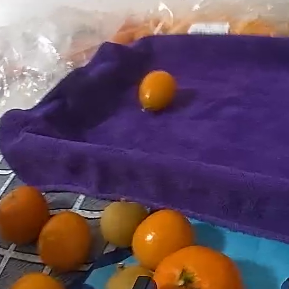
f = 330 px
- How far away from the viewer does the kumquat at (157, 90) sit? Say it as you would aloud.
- Twenty-seven centimetres
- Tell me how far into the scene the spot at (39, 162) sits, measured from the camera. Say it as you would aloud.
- Twenty-three centimetres
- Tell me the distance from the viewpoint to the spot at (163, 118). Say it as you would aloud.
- Twenty-seven centimetres
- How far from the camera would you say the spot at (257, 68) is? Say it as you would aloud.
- Thirty centimetres
